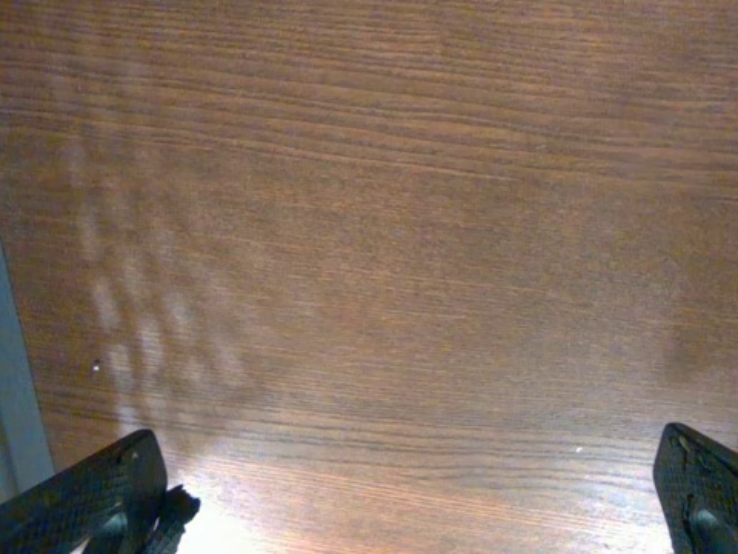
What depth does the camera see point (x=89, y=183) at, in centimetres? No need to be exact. 28 centimetres
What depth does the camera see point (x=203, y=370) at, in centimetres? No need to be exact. 29 centimetres
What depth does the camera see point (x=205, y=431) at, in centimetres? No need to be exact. 30 centimetres
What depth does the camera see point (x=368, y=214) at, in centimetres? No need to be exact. 25 centimetres
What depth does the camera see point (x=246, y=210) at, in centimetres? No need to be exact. 26 centimetres
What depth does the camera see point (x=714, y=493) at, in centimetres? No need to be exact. 7 centimetres
